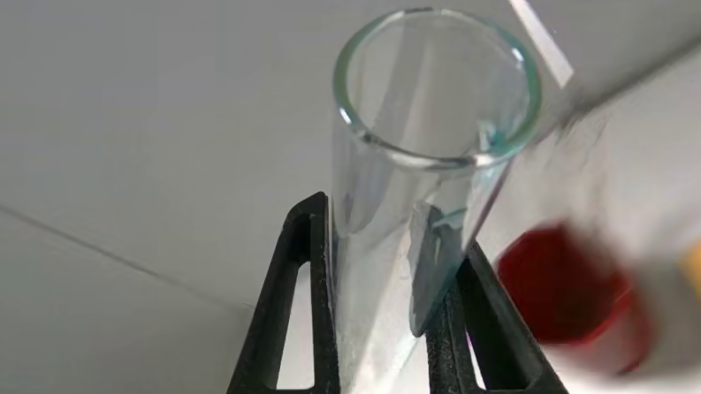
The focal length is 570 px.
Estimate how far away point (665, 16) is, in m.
0.413
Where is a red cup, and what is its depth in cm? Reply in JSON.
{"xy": [569, 287], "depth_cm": 37.6}
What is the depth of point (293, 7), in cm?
37.6
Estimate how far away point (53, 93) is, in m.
0.404
